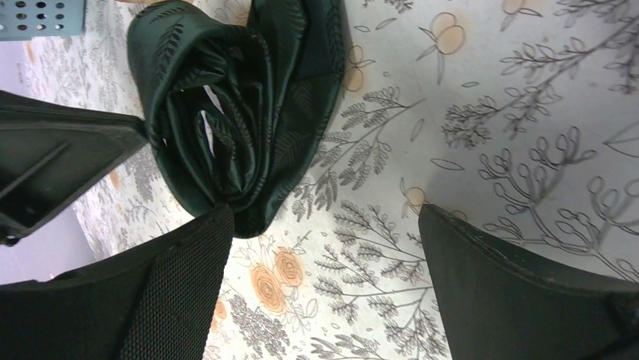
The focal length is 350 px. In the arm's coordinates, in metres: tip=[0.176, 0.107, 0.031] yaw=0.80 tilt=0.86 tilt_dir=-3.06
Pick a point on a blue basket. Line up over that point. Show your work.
Blue basket: at (42, 12)
Where the gripper would land: (370, 191)
Offset right in the image ≈ -0.370 m
Offset up in the image ≈ 0.101 m
Image right, in the arm's axes = (cos(yaw), sin(yaw)) = (cos(0.80), sin(0.80)) = (0.697, 0.717)
Image up, in the arm's axes = (-sin(yaw), cos(yaw)) = (-0.717, 0.697)
Move = offset right × image right + offset up × image up = -0.370 × (0.697, 0.717) + 0.101 × (-0.717, 0.697) = (-0.330, -0.195) m
New position = tip + move = (0.176, 0.107) + (-0.330, -0.195) = (-0.154, -0.088) m
Distance to move = √((-0.330)² + (-0.195)²) = 0.383 m
Lined up already (within 0.02 m)? 0.383 ≥ 0.02, so no
